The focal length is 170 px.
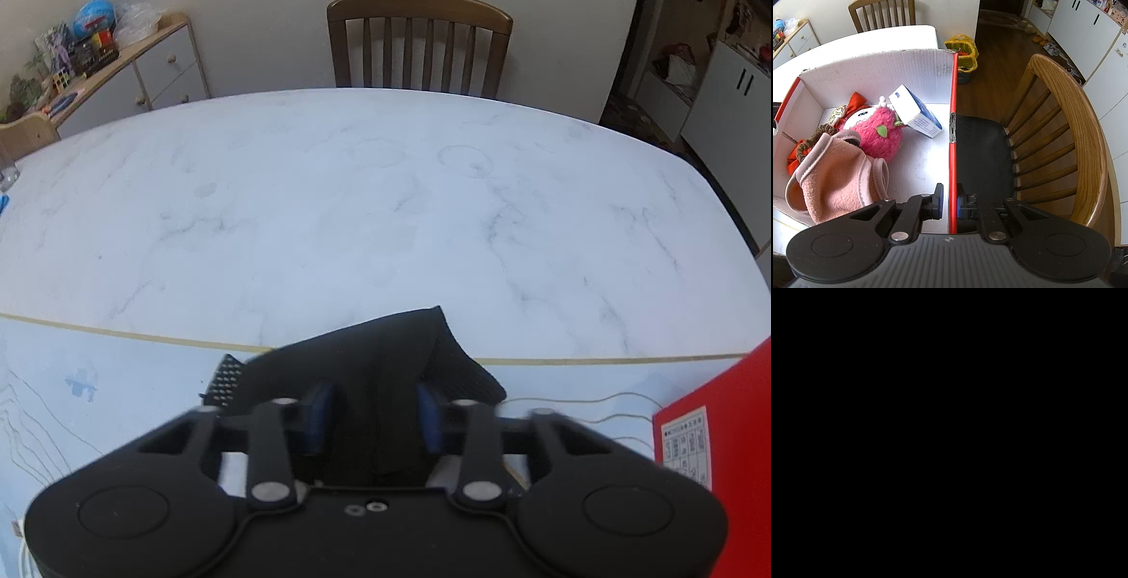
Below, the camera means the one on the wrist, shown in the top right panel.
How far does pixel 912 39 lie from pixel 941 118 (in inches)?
10.85

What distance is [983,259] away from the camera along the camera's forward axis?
0.144 ft

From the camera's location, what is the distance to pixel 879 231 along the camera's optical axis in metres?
0.06

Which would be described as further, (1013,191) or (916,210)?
(1013,191)

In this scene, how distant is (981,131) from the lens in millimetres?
626

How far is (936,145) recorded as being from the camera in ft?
0.81

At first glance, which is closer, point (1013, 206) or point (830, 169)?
point (1013, 206)

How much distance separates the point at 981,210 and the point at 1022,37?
2.36 meters

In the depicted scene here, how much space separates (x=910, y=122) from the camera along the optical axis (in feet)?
0.60

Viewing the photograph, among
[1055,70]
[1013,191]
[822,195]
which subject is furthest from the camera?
[1013,191]

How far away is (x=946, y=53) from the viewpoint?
17.9 cm

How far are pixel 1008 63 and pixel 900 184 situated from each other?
1567mm

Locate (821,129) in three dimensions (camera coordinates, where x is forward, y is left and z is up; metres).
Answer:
(0.189, 0.191, 0.027)

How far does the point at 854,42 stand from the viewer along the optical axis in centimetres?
37.3

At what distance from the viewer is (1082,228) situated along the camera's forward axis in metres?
0.05

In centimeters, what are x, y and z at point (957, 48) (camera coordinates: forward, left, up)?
(111.4, -4.6, 76.7)

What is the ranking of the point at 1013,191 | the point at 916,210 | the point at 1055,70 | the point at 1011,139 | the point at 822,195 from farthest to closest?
the point at 1011,139
the point at 1013,191
the point at 1055,70
the point at 822,195
the point at 916,210

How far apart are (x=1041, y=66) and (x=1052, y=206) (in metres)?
0.83

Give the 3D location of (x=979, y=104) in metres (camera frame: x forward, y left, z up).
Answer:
(1.142, -0.200, 0.316)

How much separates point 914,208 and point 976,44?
1.81 meters

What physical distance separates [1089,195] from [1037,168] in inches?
9.63

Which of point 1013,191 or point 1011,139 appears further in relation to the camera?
point 1011,139

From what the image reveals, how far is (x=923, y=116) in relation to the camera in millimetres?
186
